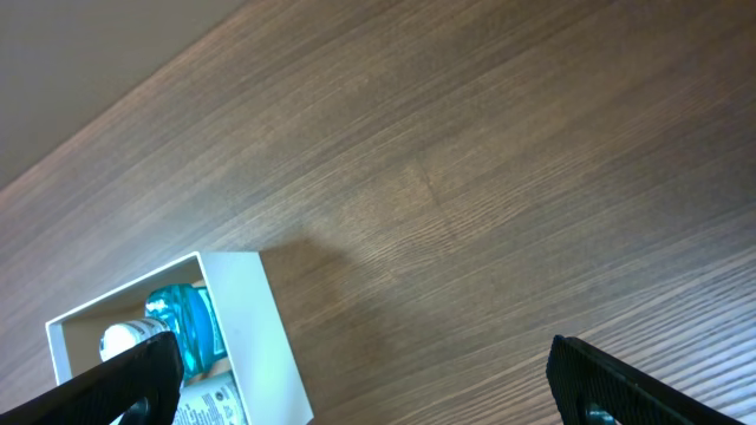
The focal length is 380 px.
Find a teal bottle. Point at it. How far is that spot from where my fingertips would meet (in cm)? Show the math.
Where the fingertips would meet: at (373, 351), depth ≈ 9.5 cm
Teal bottle: at (177, 305), depth ≈ 30.3 cm
Forward = object depth − fingertip depth = 30.3 − 9.5 = 20.8 cm
Right of the fingertips ≈ -15.6 cm
Down from the fingertips ≈ 4.0 cm
Distance = √(forward² + right² + down²) = √(20.8² + (-15.6)² + 4.0²) = 26.3 cm
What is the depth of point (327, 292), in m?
0.407
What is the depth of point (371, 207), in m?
0.406
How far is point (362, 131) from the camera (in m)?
0.419
